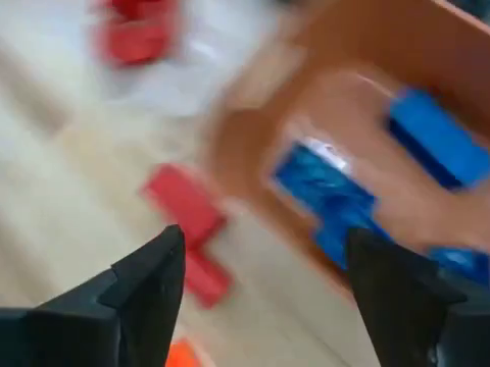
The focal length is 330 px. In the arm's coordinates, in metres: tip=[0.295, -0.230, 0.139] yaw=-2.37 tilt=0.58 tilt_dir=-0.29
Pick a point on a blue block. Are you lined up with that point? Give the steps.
Blue block: pixel (454, 159)
Spot straight below the gripper: (300, 237)
Offset right in the picture ≈ 0.088 m
Offset up in the picture ≈ 0.043 m
Picture right, in the arm's axes = (cos(yaw), sin(yaw)) = (cos(-2.37), sin(-2.37)) = (-0.717, -0.697)
Picture up, in the arm's axes = (-sin(yaw), cos(yaw)) = (0.697, -0.717)
Move = offset right × picture right + offset up × picture up = 0.088 × (-0.717, -0.697) + 0.043 × (0.697, -0.717) = (-0.033, -0.092) m
Goal = tip + move = (0.295, -0.230) + (-0.033, -0.092) = (0.262, -0.322) m
Distance to move = √((-0.033)² + (-0.092)²) = 0.098 m
Lined up (within 0.02 m)? 0.098 ≥ 0.02, so no
